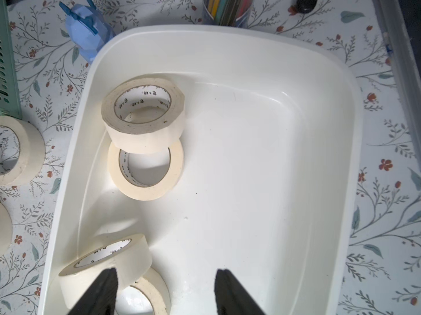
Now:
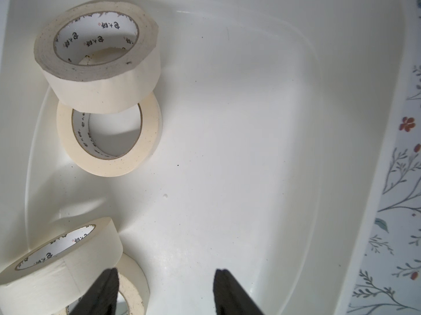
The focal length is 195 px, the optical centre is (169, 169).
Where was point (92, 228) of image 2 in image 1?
[128, 241]
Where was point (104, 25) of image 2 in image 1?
[145, 93]
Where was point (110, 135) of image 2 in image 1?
[144, 169]
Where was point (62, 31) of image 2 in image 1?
[118, 99]
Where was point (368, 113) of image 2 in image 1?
[338, 158]
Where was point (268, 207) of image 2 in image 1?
[272, 231]
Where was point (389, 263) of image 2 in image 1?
[387, 287]
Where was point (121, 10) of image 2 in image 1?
[158, 84]
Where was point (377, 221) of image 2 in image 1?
[370, 246]
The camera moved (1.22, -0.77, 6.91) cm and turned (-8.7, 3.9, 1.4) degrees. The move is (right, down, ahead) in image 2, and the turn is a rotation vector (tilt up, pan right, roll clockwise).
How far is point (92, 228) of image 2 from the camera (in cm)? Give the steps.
Same point in image 1: (128, 241)
Lens distortion: small, but non-square pixels can throw off triangulation
Depth ≈ 22.5 cm
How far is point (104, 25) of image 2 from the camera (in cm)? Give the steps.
Same point in image 1: (145, 93)
Lens distortion: small, but non-square pixels can throw off triangulation
Depth ≈ 21.0 cm
